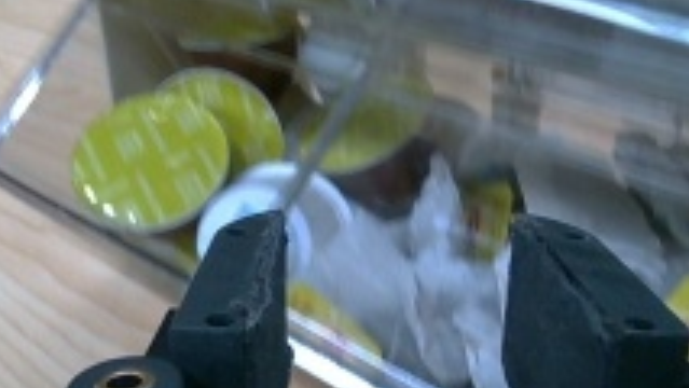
### Camera-to-point [166, 137] range?
A. 36.5cm
B. 15.9cm
C. 24.1cm
D. 55.3cm
C.

### Distance of point [166, 137] relative to point [399, 1]?
A. 88.9cm
B. 41.4cm
C. 19.3cm
D. 9.0cm
D.

### Depth estimate for point [399, 1], please.
A. 99.0cm
B. 212.9cm
C. 46.0cm
D. 21.4cm
D.

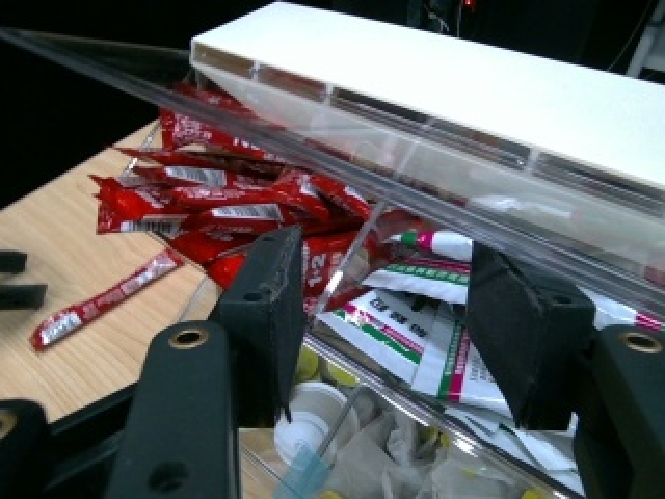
### Camera-to-point [111, 275] range?
A. 28.1cm
B. 47.1cm
B.

### Distance of point [506, 321] relative to point [641, 67]?
A. 178.4cm
B. 76.6cm
C. 116.9cm
A.

### Depth estimate for point [327, 235], please.
A. 8.3cm
B. 82.8cm
C. 17.9cm
D. 38.5cm
C.

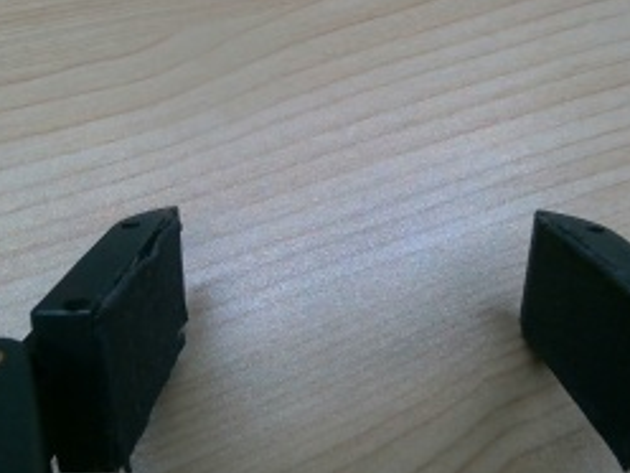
### Camera-to-point [402, 245] range?
A. 11.6cm
B. 5.8cm
A.

### Distance of point [402, 245] relative to point [468, 118]?
A. 3.9cm
B. 1.8cm
A.

### Depth estimate for point [463, 52], please.
A. 14.2cm
B. 3.7cm
C. 7.3cm
D. 1.9cm
A.

